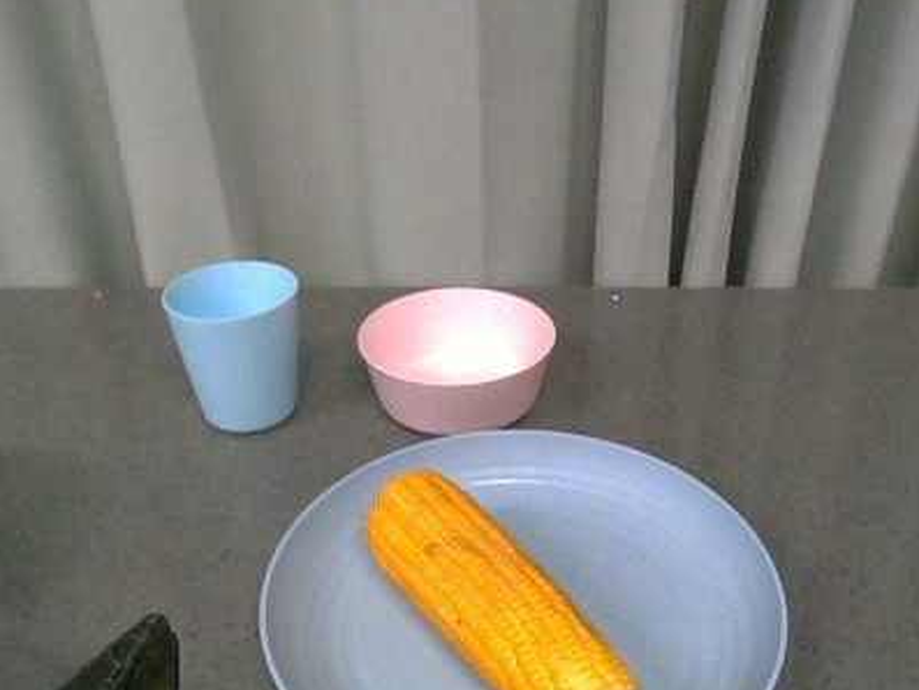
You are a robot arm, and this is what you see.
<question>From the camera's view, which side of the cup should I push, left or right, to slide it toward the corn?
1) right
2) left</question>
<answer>2) left</answer>
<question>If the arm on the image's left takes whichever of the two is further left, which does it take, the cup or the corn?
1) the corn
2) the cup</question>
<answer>2) the cup</answer>
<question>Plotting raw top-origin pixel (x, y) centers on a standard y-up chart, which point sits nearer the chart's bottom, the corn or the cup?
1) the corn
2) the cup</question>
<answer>2) the cup</answer>
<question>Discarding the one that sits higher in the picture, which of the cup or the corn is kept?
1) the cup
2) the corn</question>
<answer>2) the corn</answer>
